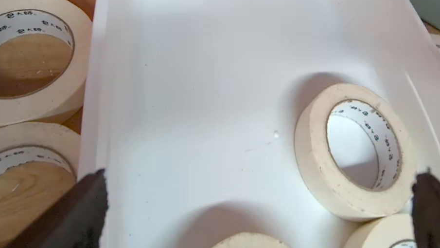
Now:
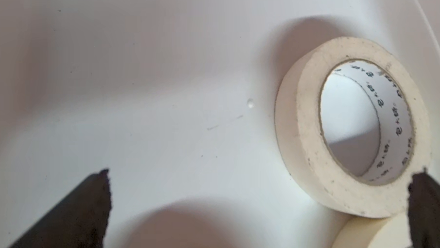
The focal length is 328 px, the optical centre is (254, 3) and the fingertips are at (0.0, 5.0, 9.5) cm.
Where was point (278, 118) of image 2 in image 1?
[297, 145]
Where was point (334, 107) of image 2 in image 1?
[340, 141]
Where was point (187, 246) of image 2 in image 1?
[233, 231]
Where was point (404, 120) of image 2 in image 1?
[393, 147]
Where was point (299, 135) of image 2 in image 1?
[312, 150]
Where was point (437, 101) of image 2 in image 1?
[418, 133]
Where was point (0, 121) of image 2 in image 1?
[118, 136]
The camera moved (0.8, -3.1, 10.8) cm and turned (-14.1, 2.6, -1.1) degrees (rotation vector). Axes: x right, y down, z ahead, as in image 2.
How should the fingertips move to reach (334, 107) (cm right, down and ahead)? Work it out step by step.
Match in image 1: (340, 141)
Lens distortion: small, but non-square pixels can throw off triangulation
Depth by eye ≈ 27.0 cm
Right of the camera ≈ 6.6 cm
Down from the camera ≈ 8.1 cm
From the fingertips = (right, down, depth) − fingertips = (6.6, 8.1, 27.0) − (0.0, 5.0, 9.5) = (6.6, 3.1, 17.5) cm
Would the fingertips close on that exact spot? no
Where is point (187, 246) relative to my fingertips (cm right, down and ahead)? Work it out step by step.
Match in image 1: (233, 231)
Lens distortion: small
With the camera's turn undone = (233, 231) rotated by (14.1, -2.6, 1.1) degrees = (218, 127)
Parallax in y = 127 − 246 = -119 px
Pixels from centre = 127 − 3 = 124 px
Depth = (focal length × move down − pixels from centre × move ahead) / parallax = (328 × (-3.1) − 124 × 10.8) / (-119) = (-1016.8 − 1339.2) / (-119) = -2356 / (-119) = 19.8 cm
Right of the camera ≈ -4.0 cm
Down from the camera ≈ 13.8 cm
From the fingertips = (right, down, depth) − fingertips = (-4.0, 13.8, 19.8) − (0.0, 5.0, 9.5) = (-4.0, 8.8, 10.3) cm
Would the fingertips close on that exact spot? no
